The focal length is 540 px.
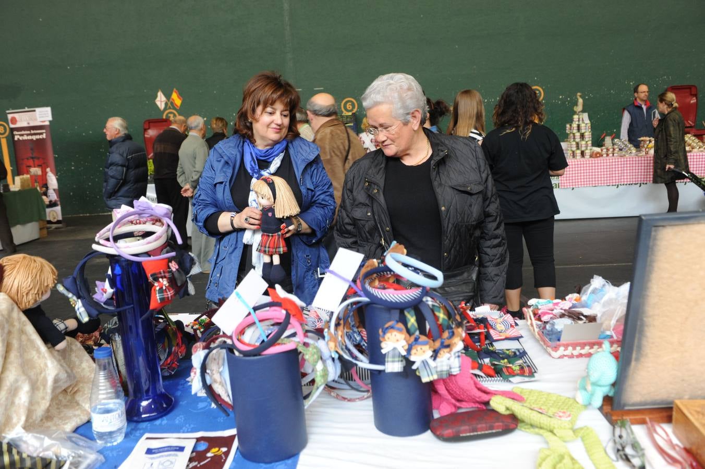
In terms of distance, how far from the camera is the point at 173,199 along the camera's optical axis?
20.2 feet

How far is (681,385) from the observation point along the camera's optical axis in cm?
108

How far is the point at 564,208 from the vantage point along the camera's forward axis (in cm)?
660

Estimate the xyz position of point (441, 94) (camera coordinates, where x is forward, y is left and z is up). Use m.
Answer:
(8.91, -1.47, 2.30)

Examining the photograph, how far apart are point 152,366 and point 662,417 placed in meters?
1.12

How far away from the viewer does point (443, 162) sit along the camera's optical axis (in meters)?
1.83

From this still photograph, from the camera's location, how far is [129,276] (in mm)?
1244

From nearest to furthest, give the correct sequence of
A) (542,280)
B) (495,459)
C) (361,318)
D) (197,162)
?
1. (495,459)
2. (361,318)
3. (542,280)
4. (197,162)

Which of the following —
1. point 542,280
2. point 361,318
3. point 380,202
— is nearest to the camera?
point 361,318

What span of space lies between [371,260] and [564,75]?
8.56 m

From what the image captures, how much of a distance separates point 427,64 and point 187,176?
15.9 ft

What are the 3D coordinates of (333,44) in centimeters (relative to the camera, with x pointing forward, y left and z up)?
(895, 30, 314)

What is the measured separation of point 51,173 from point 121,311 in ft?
28.3

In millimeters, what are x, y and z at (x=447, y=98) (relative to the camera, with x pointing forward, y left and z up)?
(8883, -1546, 2228)

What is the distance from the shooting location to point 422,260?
1.84m

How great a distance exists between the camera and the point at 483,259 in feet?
6.36

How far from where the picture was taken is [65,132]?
31.3ft

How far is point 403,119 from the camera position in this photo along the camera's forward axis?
1.69 meters

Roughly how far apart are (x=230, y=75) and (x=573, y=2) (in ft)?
18.3

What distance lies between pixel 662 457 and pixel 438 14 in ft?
28.5

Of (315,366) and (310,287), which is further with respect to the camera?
(310,287)

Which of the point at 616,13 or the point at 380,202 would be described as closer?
the point at 380,202

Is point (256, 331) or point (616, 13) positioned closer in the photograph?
point (256, 331)
